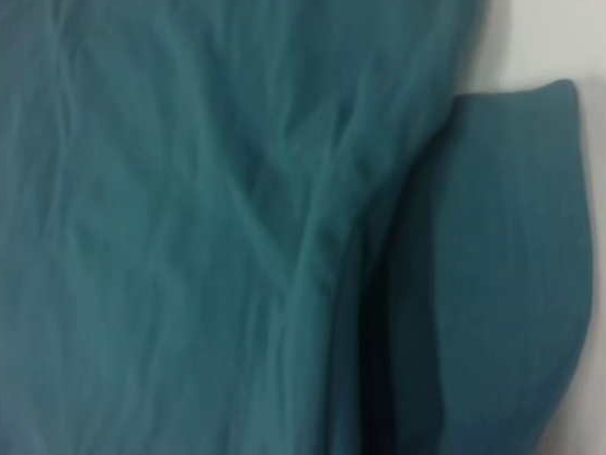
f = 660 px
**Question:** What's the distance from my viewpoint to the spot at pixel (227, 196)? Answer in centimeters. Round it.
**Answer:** 29

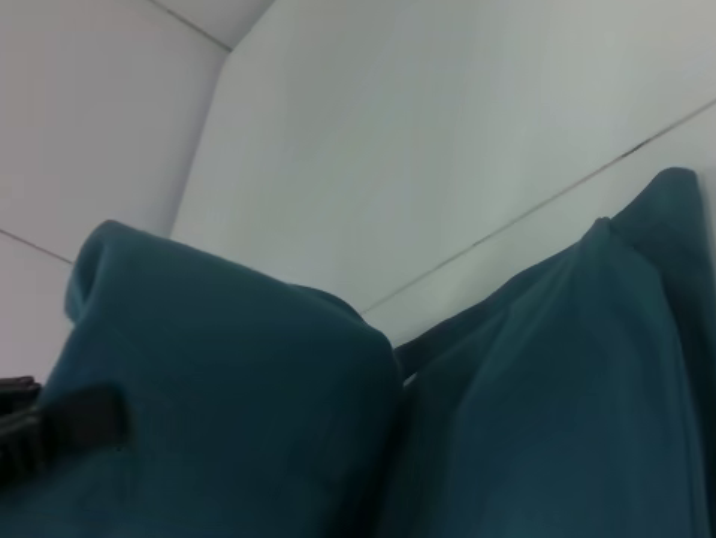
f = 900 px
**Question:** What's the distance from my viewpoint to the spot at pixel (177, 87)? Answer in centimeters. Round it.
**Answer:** 120

